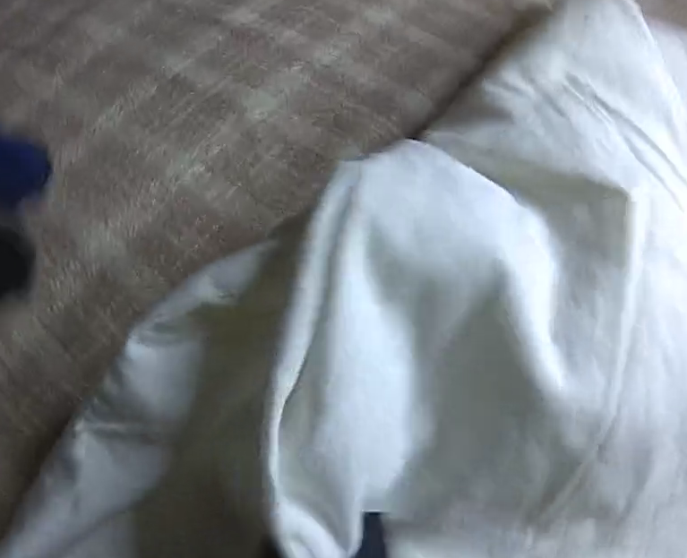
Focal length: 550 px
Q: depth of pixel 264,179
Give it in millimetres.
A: 210 mm
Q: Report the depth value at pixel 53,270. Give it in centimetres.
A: 18.9 cm
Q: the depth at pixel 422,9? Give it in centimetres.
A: 26.6 cm
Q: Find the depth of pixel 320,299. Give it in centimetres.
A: 12.7 cm
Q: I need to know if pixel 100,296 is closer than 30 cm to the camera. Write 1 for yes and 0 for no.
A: 1
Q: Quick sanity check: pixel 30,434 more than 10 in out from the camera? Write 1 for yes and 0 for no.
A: 0
